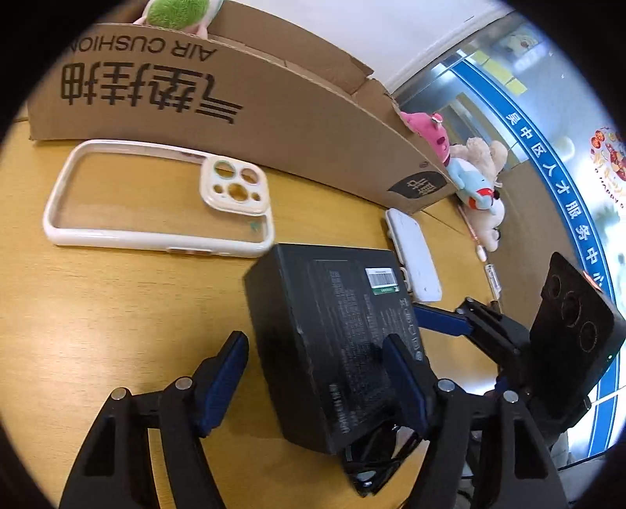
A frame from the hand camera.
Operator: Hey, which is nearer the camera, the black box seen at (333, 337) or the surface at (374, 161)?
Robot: That would be the black box seen at (333, 337).
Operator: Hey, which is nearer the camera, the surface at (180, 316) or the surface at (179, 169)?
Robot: That would be the surface at (180, 316).
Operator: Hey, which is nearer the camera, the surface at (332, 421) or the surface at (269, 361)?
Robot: That would be the surface at (332, 421).
